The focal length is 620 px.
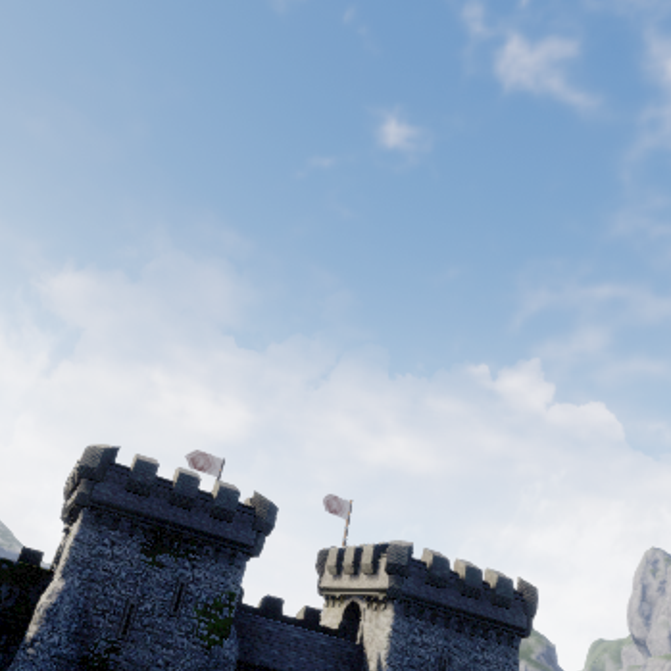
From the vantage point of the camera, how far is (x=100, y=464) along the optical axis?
3251 centimetres

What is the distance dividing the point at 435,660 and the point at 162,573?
18061 mm

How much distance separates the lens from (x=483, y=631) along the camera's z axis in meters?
41.2

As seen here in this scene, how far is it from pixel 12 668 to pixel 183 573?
9321 mm

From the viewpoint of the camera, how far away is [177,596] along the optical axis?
108 ft

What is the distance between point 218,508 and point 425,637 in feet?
51.7

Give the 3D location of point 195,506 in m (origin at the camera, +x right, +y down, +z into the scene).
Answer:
(-8.27, 9.93, 34.64)

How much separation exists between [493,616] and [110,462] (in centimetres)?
2658

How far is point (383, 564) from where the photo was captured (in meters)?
40.7

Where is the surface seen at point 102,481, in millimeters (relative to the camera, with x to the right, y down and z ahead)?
(-13002, 8160, 32678)

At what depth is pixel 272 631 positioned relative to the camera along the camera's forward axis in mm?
37492

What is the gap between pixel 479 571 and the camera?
136 feet

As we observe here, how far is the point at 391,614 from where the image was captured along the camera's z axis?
1531 inches

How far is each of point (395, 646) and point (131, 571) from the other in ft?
55.0

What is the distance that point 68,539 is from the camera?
33.7 meters

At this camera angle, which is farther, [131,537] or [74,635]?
[131,537]

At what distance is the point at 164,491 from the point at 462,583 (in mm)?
20316

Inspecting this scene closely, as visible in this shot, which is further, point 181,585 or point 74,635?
point 181,585

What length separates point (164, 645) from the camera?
3186 centimetres

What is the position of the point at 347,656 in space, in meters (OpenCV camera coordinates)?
(0.43, 20.40, 39.22)
